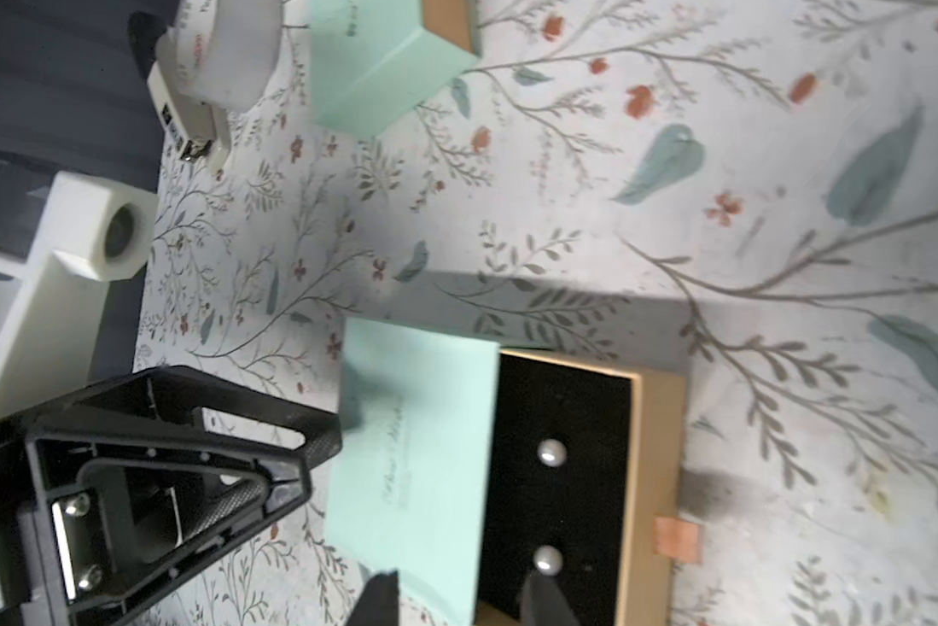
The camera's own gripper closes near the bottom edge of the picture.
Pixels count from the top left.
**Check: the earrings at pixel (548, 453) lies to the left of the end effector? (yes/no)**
no

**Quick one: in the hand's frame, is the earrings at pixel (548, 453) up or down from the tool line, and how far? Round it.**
4 cm down

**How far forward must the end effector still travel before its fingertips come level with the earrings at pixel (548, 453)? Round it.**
about 8 cm

